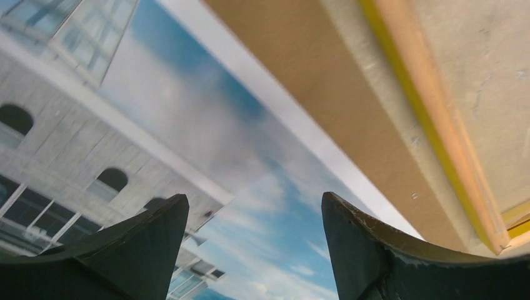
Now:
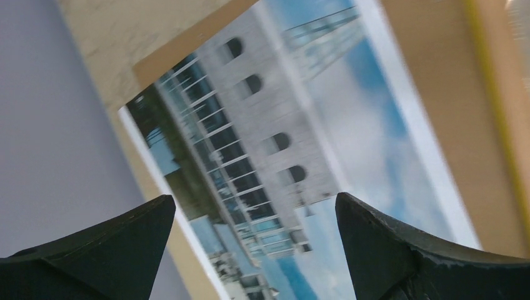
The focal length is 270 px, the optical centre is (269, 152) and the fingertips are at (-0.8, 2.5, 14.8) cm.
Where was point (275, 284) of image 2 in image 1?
out of view
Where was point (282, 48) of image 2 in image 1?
[24, 50]
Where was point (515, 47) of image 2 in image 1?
out of view
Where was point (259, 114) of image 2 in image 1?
[58, 158]
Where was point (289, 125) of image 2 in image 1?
[111, 156]
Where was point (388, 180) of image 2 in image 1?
[276, 181]
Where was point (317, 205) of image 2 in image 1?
[204, 230]
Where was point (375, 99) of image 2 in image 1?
[205, 81]
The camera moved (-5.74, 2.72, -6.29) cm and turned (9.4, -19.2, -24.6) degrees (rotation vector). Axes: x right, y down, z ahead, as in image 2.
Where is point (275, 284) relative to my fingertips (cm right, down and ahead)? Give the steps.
Match in image 1: out of view, so can't triangulate
Depth by eye ~ 31.5 cm
Right of the camera = (x - centre x) * depth / focal length = (275 - 269) * 31.5 / 270 = 0.7 cm
Down from the camera = (y - centre y) * depth / focal length = (284 - 152) * 31.5 / 270 = 15.4 cm
Offset = (right, down, depth) - fingertips = (0.7, 15.4, 31.5) - (-0.8, 2.5, 14.8) = (1.5, 12.9, 16.7) cm
If I closed now, would that point be between the fingertips? no
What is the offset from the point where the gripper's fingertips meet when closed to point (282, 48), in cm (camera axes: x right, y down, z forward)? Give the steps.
Match in image 1: (24, 50)
Lens distortion: small
Corrected for the turn = (24, 50) rotated by (-9.4, 19.2, 24.6) degrees = (200, 56)
Parallax in x = 200 - 282 = -82 px
Pixels from centre = 200 - 269 = -69 px
Depth = (focal length * move right - pixels from centre * move ahead) / parallax = (270 * (-5.74) - (-69) * (-6.29)) / (-82) = (-1549.8 - 434.01) / (-82) = -1983.81 / (-82) = 24.2 cm
Right of the camera = (x - centre x) * depth / focal length = (282 - 269) * 24.2 / 270 = 1.2 cm
Down from the camera = (y - centre y) * depth / focal length = (48 - 152) * 24.2 / 270 = -9.3 cm
Offset = (right, down, depth) - fingertips = (1.2, -9.3, 24.2) - (-0.8, 2.5, 14.8) = (2.0, -11.8, 9.4) cm
If I closed now, would that point be between the fingertips? no
